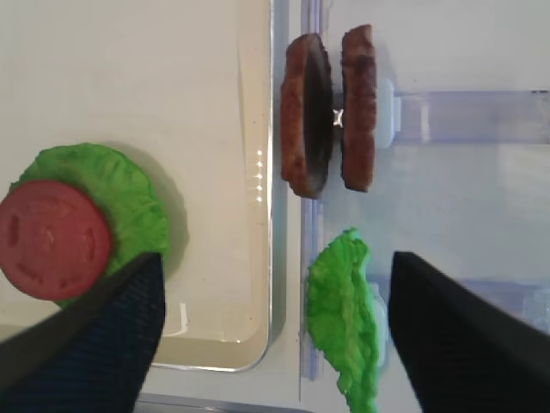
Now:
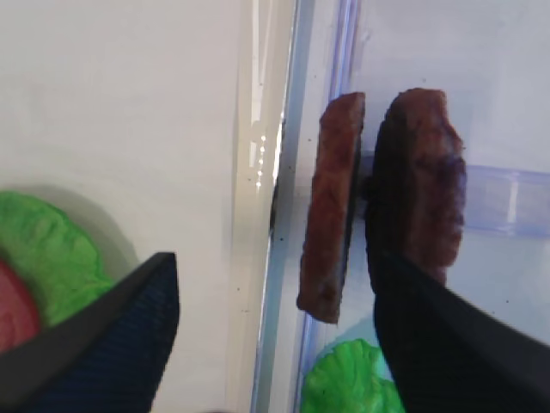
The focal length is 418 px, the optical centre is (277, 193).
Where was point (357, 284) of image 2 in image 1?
[344, 195]
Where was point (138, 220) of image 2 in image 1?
[176, 161]
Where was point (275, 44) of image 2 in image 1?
[263, 17]
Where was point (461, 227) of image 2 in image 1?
[374, 100]
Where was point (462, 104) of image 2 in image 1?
[410, 45]
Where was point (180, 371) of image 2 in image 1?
[216, 275]
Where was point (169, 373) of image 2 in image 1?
[208, 278]
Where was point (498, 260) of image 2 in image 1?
[453, 164]
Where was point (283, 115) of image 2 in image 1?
[272, 70]
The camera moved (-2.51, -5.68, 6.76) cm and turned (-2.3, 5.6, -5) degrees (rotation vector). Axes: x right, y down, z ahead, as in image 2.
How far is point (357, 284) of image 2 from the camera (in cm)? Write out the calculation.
Match in image 1: (344, 195)
Lens distortion: small
Without the rotation = (344, 195) rotated by (2.3, -5.6, 5) degrees = (303, 182)
Shift in y = 182 - 284 = -102 px
Pixels from centre = 182 - 193 = -11 px
Depth = (focal length * move down - pixels from centre * move ahead) / shift = (418 * (-5.68) - (-11) * 6.76) / (-102) = (-2374.24 - (-74.36)) / (-102) = -2299.88 / (-102) = 22.5 cm
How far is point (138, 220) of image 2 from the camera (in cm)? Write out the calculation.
Match in image 1: (176, 161)
Lens distortion: small
Without the rotation = (176, 161) rotated by (2.3, -5.6, 5) degrees = (135, 132)
Shift in y = 132 - 220 = -88 px
Pixels from centre = 132 - 193 = -61 px
Depth = (focal length * move down - pixels from centre * move ahead) / shift = (418 * (-5.68) - (-61) * 6.76) / (-88) = (-2374.24 - (-412.36)) / (-88) = -1961.88 / (-88) = 22.3 cm
